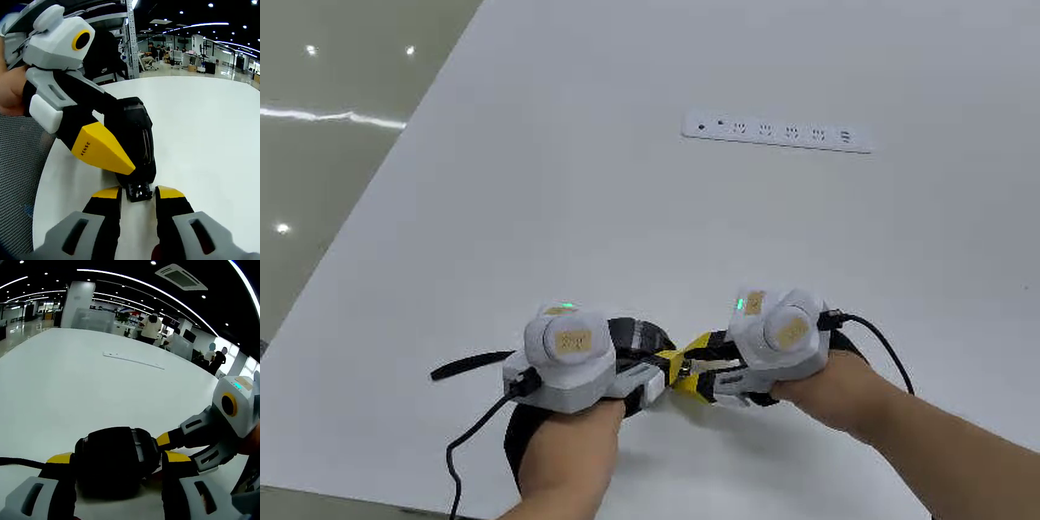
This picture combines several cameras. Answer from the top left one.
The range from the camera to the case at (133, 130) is 10 centimeters.
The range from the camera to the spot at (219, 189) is 10 centimeters.
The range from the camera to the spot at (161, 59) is 455 centimeters.
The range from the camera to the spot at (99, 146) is 7 centimeters.
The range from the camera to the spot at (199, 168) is 13 centimeters.
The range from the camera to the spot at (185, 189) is 11 centimeters.
